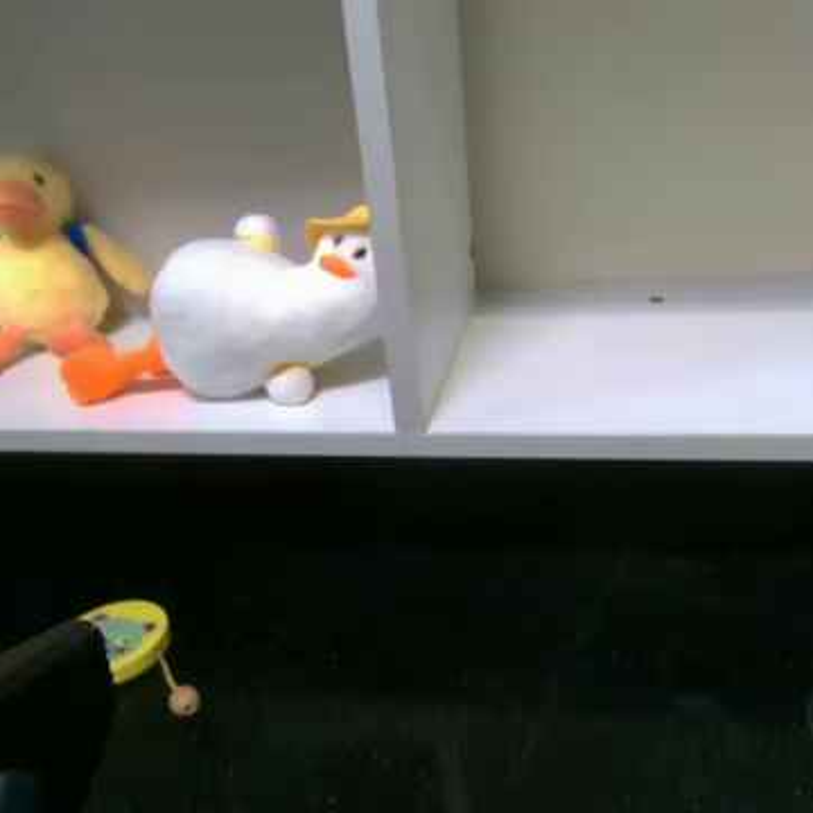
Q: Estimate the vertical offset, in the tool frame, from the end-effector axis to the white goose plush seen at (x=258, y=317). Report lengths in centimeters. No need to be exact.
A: down 5 cm
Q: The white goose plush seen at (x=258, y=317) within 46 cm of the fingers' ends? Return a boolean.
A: true
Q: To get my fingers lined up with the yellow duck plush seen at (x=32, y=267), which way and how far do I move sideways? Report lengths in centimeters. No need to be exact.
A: left 25 cm
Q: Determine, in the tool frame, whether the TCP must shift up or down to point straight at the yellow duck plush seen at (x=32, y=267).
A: down
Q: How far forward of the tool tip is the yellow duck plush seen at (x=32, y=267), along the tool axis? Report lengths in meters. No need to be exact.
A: 0.33 m
